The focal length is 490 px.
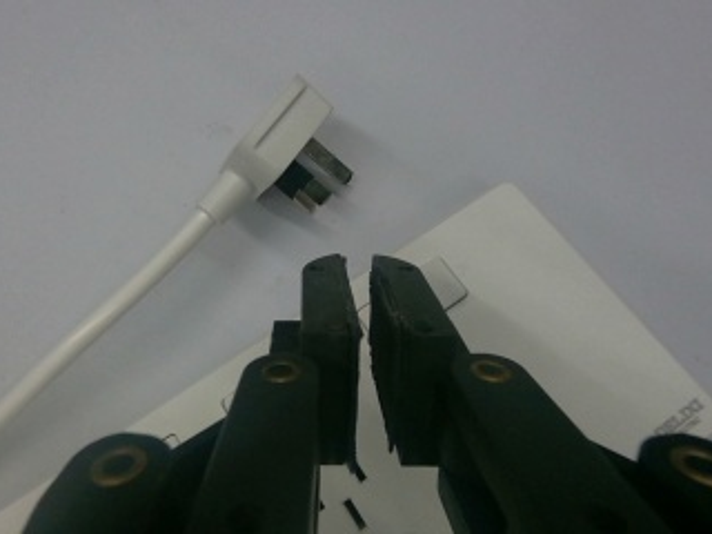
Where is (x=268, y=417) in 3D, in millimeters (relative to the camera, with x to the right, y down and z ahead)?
(-11, 19, 60)

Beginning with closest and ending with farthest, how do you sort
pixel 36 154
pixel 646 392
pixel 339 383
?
pixel 339 383, pixel 646 392, pixel 36 154

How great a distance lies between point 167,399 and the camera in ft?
0.50

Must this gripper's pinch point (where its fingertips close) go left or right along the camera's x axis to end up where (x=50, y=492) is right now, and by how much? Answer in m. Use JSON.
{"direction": "left", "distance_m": 0.032}

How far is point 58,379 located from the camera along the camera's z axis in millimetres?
153

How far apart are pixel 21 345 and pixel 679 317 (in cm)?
21.8

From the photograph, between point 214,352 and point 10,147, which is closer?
point 214,352

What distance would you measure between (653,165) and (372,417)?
0.449 ft

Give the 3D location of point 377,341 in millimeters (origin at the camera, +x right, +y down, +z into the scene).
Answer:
(4, 14, 89)

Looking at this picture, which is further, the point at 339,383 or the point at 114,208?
the point at 114,208

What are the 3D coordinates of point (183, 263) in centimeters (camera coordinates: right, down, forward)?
(-6.1, -0.1, 16.8)

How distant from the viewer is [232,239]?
0.560 ft

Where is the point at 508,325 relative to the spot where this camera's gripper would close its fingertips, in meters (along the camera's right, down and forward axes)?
(0.042, 0.010, 0.022)

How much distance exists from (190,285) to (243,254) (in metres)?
0.02

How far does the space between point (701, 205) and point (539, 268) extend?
78 millimetres

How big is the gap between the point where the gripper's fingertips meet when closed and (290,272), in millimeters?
58

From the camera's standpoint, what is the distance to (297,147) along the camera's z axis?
149 mm

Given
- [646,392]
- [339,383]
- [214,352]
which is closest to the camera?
[339,383]

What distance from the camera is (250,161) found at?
0.14m

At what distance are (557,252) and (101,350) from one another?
14.8 cm

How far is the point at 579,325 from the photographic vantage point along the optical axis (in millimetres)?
135

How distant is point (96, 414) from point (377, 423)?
0.09 metres

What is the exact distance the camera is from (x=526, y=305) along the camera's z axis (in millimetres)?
137

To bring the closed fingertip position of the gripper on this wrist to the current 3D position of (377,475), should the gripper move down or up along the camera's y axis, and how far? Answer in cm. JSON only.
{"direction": "down", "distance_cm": 4.6}

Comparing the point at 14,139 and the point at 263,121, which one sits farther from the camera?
the point at 14,139

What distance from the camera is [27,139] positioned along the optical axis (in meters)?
0.19

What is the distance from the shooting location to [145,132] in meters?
0.19
